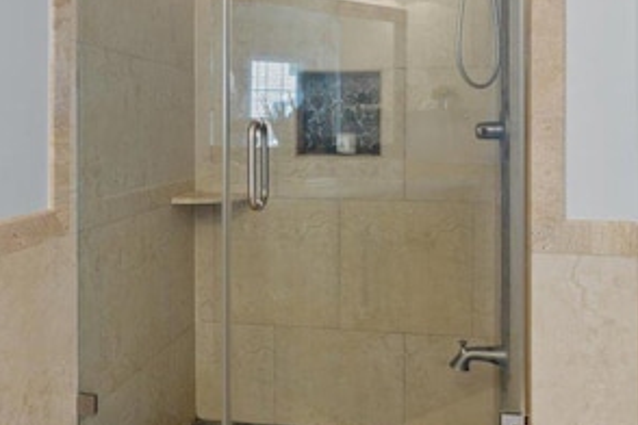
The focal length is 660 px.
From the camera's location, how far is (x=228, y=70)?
1.62 meters

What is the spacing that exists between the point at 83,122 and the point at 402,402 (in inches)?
40.7

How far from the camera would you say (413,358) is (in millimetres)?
1686

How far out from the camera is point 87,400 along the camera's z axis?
1.67 meters

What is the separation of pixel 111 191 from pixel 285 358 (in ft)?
1.99

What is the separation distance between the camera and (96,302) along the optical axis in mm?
1664

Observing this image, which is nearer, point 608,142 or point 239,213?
point 608,142

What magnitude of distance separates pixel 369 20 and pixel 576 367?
895 millimetres

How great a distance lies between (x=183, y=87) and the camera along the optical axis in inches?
65.0

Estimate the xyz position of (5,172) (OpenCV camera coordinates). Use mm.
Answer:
(-625, -84, 1302)

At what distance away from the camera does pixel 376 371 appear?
5.60 ft

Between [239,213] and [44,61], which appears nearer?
[44,61]

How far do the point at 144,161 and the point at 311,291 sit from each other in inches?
21.4

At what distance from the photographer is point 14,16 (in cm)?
129

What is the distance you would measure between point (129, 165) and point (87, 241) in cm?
21

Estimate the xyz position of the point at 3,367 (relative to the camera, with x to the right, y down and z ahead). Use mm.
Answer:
(-625, 299, 1346)

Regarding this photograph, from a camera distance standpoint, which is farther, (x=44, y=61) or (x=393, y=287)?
(x=393, y=287)

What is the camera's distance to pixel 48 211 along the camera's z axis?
1.47 m

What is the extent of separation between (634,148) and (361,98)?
24.2 inches

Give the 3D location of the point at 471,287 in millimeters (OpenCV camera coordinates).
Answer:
(365, 170, 1623)

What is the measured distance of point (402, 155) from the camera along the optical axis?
63.7 inches
